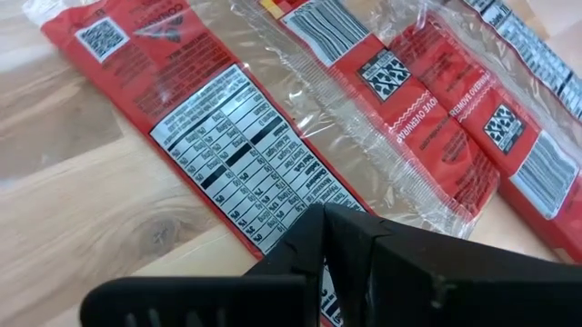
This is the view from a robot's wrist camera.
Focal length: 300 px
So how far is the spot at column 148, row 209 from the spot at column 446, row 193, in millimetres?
Estimated: 110 millimetres.
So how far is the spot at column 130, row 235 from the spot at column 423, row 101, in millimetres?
Estimated: 122 millimetres.
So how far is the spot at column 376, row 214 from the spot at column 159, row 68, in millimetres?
Estimated: 93 millimetres.
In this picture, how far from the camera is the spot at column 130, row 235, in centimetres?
Its depth is about 9.1 centimetres.
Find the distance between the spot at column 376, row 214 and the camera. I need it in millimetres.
The spot at column 376, row 214 sits about 109 millimetres away.
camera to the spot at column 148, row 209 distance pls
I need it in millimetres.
Somewhere near 93 millimetres.
